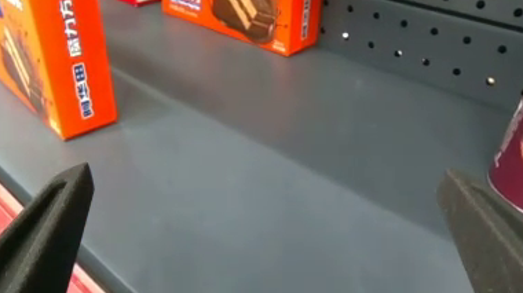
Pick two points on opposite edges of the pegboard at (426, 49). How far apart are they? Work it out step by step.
Real size: about 5.6 cm
Endpoints: (419, 80), (435, 13)
Apparent size = sqrt((435 - 419)^2 + (80 - 13)^2) = 69 px
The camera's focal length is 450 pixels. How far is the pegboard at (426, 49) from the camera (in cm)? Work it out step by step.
Depth = focal length * real size / apparent size = 450 * 5.6 / 69 = 36.5 cm
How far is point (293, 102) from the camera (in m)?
0.355
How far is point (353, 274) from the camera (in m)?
0.215
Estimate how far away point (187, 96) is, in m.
0.356
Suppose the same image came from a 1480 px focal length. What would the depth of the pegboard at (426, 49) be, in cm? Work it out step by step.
Depth = focal length * real size / apparent size = 1480 * 5.6 / 69 = 120.1 cm
